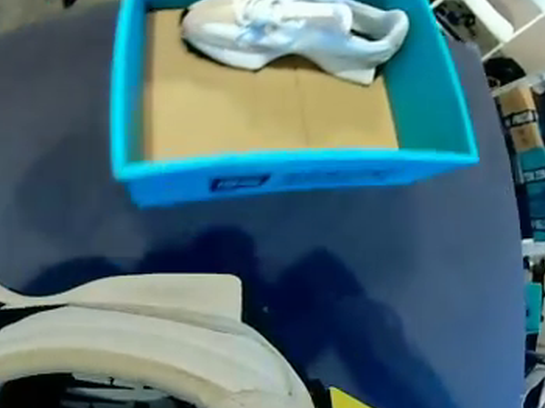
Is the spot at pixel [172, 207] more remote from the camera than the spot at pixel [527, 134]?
Nope.
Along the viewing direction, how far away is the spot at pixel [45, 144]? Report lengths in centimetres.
33.7 cm.
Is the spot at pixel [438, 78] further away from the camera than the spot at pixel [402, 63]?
Nope.
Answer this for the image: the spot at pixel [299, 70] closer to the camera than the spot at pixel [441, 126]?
Nope.
